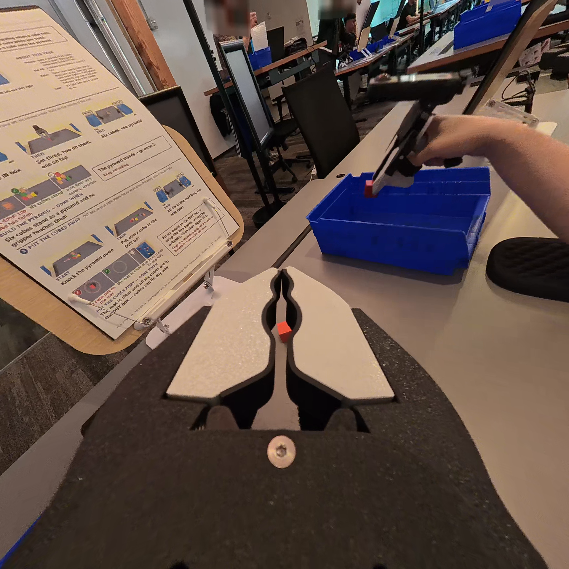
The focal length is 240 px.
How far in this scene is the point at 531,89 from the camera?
34.90 inches

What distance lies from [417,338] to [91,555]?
39.5 cm

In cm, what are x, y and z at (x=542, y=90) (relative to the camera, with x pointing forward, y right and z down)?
(94.6, 102.3, -76.8)

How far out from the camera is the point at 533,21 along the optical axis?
549 mm

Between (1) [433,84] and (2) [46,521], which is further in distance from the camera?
(1) [433,84]

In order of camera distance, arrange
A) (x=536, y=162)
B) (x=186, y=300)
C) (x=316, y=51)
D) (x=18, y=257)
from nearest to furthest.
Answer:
(x=18, y=257) < (x=536, y=162) < (x=186, y=300) < (x=316, y=51)

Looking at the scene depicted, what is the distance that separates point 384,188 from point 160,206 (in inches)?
19.29

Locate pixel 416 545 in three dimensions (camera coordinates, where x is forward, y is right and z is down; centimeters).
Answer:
(3.9, 2.1, 4.2)

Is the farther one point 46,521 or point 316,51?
point 316,51

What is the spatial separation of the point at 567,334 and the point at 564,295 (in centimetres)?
6.0

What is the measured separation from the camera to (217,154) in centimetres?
488.5

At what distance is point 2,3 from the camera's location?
2319mm

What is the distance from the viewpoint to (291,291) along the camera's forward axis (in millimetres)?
106

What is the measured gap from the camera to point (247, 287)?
0.353 ft

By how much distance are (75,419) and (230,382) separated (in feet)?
1.84

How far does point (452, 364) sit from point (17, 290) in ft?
1.80

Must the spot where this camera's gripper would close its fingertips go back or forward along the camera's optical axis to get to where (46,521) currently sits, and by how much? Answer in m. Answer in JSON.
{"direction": "back", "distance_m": 0.102}

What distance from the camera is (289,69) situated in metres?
2.16

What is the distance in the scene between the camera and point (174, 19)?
151.26 inches

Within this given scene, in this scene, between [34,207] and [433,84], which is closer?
[34,207]

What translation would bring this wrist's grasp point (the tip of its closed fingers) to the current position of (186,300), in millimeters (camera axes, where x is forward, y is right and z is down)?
(440, -239, 47)

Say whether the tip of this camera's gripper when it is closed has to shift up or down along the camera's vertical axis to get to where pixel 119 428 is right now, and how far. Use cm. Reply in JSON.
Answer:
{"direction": "down", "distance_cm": 4.2}

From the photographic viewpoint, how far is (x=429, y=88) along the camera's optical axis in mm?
335

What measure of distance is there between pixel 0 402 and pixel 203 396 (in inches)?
103.44

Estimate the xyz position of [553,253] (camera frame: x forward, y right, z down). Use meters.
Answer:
(0.366, 0.412, -0.048)

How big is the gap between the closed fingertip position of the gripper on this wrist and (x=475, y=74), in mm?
1976

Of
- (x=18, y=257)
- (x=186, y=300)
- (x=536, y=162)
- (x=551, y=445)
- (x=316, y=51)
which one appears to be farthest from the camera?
(x=316, y=51)
